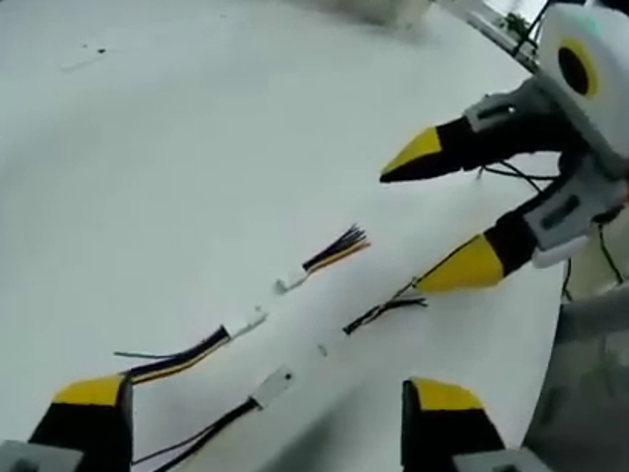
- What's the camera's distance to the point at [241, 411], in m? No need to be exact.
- about 0.15m
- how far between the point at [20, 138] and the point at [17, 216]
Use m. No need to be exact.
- about 0.09m
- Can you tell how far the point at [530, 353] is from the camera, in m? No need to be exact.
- about 0.24m
